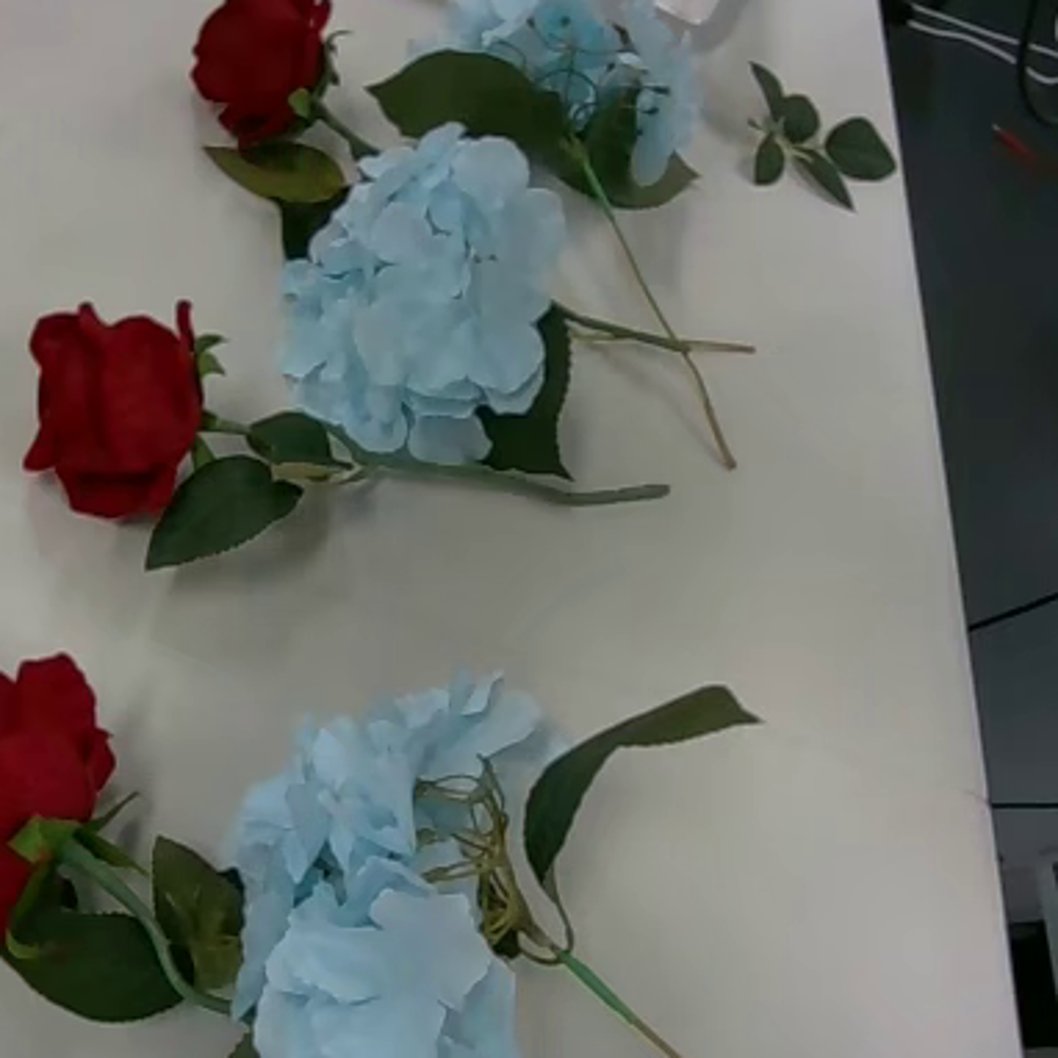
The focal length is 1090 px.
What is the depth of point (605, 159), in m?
0.657
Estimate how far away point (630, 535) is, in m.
0.540
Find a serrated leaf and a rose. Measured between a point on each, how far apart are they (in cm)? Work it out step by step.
Serrated leaf: pixel (231, 502), depth ≈ 43.0 cm
Rose: pixel (117, 422), depth ≈ 40.4 cm
Difference across the image ≈ 4.6 cm
Depth difference = 43.0 - 40.4 = 2.6 cm
Total distance = √(difference across the image² + depth difference²) = √(4.6² + 2.6²) = 5.3 cm
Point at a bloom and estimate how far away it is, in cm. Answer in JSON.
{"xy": [436, 286], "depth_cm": 46.6}
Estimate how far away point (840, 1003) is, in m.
0.453
